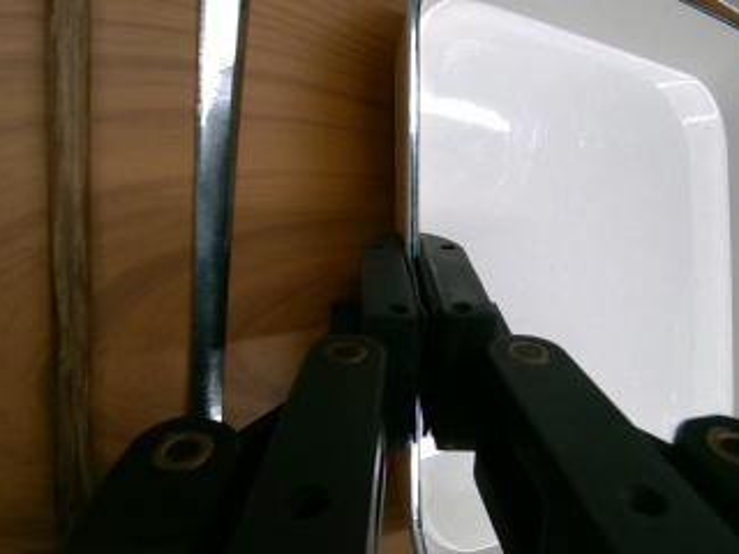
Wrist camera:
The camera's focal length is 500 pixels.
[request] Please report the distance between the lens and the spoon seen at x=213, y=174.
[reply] 3.9 inches
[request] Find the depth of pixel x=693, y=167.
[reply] 6.9 inches
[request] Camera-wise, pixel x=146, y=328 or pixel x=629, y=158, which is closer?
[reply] pixel x=146, y=328
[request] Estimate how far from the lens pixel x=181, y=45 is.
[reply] 3.8 inches
